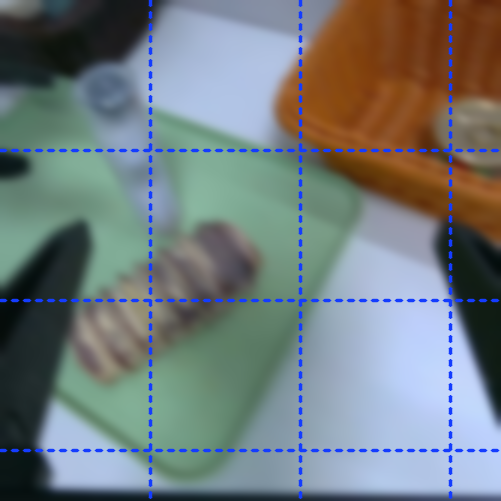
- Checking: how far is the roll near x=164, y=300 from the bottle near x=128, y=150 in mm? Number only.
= 103
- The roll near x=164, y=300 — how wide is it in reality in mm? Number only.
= 63
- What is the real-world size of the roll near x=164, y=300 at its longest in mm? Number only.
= 150
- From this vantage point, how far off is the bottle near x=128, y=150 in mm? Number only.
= 289
